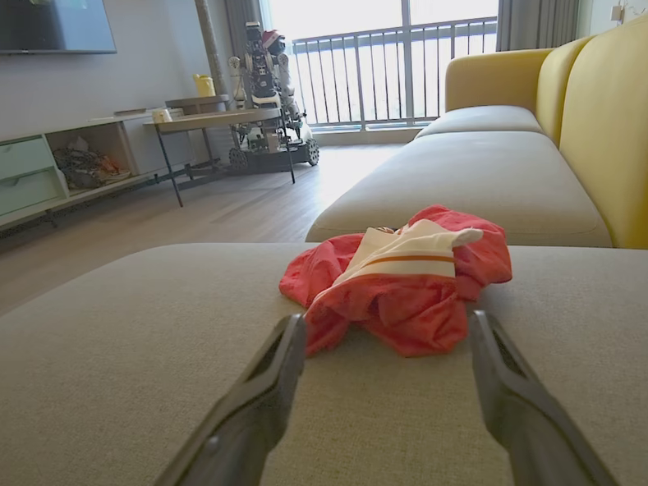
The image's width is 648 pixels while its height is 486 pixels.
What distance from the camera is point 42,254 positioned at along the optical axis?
2.03 meters

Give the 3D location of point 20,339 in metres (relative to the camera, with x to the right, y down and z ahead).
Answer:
(-0.307, 0.099, 0.449)

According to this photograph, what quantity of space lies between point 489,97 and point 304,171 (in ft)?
4.37

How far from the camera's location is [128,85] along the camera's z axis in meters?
2.87

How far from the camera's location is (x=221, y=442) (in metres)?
0.07

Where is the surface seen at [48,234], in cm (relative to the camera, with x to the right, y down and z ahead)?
(-145.0, -4.3, 234.3)

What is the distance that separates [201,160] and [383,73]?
5.993 ft

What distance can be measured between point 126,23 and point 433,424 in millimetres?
3321

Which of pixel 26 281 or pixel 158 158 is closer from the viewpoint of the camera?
pixel 26 281

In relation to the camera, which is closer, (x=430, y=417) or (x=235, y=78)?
(x=430, y=417)

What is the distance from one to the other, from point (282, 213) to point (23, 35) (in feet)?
5.33

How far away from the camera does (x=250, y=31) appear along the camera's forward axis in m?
2.86

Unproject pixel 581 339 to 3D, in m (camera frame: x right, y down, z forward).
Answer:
(0.198, 0.075, 0.289)

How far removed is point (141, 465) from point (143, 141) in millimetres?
2628

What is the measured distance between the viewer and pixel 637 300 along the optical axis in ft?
1.06

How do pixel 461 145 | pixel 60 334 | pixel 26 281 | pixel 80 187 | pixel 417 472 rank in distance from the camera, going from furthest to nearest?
pixel 80 187
pixel 26 281
pixel 461 145
pixel 60 334
pixel 417 472

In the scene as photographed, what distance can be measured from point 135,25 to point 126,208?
1.27m

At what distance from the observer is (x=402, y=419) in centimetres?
25.3

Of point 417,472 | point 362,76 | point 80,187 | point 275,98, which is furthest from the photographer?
point 362,76

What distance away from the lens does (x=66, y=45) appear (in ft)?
8.07

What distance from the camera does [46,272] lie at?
1.79m

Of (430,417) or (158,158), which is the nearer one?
(430,417)

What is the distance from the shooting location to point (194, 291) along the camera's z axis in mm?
474
